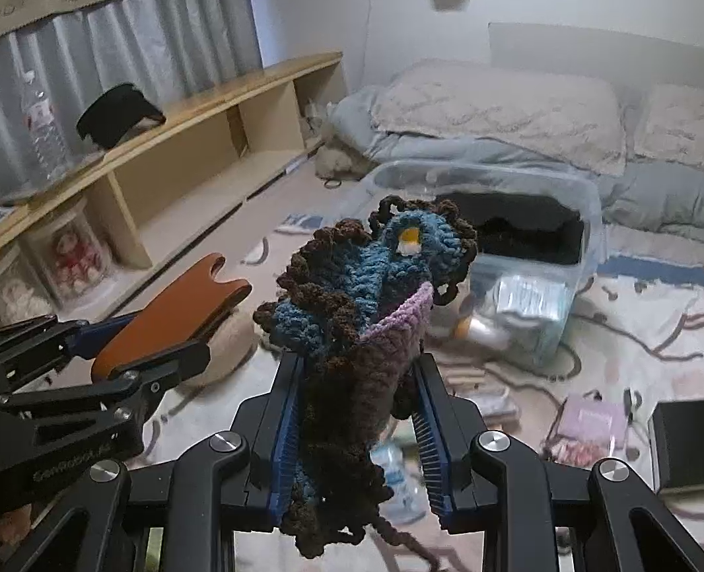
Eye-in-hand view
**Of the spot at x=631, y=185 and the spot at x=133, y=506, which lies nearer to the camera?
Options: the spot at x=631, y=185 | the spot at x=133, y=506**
the spot at x=133, y=506

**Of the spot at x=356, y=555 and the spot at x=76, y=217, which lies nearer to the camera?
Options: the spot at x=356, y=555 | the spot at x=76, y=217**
the spot at x=356, y=555

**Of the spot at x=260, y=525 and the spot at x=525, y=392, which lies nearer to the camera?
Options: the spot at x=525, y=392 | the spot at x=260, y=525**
the spot at x=260, y=525

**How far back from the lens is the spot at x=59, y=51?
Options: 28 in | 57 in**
28 in

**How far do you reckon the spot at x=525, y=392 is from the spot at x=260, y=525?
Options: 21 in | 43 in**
21 in

